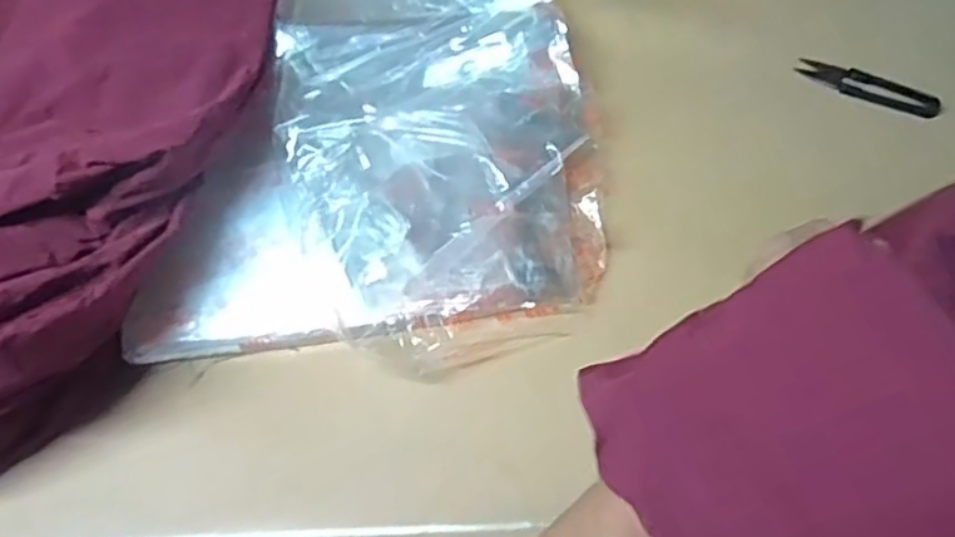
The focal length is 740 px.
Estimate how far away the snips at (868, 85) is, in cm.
54.8
